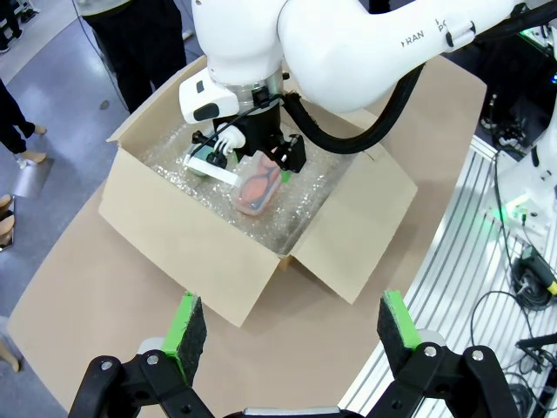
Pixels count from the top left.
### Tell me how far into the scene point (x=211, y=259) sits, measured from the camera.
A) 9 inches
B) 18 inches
B

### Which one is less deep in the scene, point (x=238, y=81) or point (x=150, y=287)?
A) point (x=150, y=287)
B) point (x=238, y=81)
B

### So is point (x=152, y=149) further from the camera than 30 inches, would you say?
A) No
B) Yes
A

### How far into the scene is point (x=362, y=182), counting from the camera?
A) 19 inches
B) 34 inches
A

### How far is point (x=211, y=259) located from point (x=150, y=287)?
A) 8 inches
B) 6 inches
B

